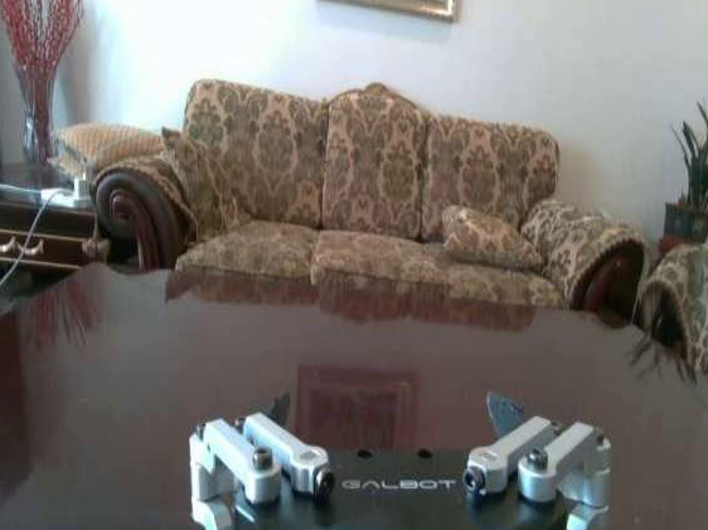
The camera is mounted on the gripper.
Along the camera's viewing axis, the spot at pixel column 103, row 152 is 197.3cm out.
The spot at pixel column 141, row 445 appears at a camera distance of 63.0cm.
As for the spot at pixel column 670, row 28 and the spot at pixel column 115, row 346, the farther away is the spot at pixel column 670, row 28.
